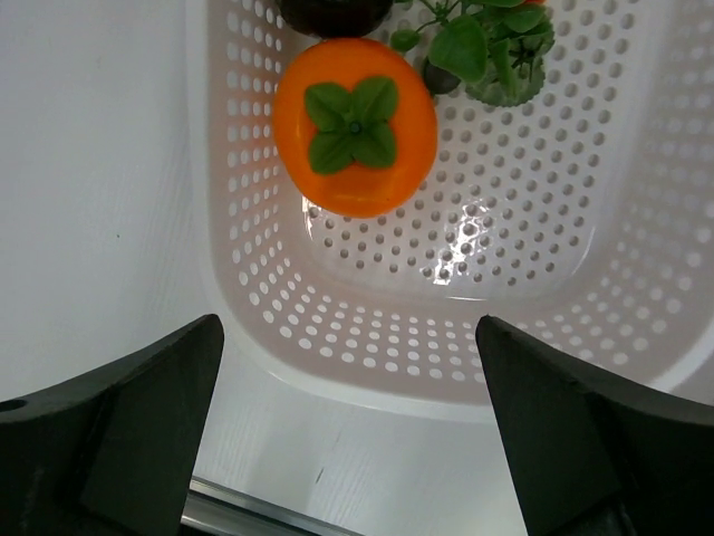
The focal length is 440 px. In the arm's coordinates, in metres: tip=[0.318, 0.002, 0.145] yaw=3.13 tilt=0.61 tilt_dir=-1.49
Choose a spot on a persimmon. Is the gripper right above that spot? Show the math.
Persimmon: pixel (360, 190)
Going straight down, the gripper lands at: (369, 249)
Error right in the image ~ -0.001 m
Error up in the image ~ 0.041 m
Image right, in the arm's axes = (cos(yaw), sin(yaw)) = (cos(3.13), sin(3.13)) = (-1.000, 0.012)
Image up, in the arm's axes = (-sin(yaw), cos(yaw)) = (-0.012, -1.000)
Move = error right * image right + error up * image up = -0.001 * (-1.000, 0.012) + 0.041 * (-0.012, -1.000) = (0.001, -0.041) m
Target = tip + move = (0.318, 0.002) + (0.001, -0.041) = (0.319, -0.039) m
Length of the move = sqrt(0.001**2 + (-0.041)**2) = 0.041 m
Lined up (within 0.02 m)? 0.041 >= 0.02, so no
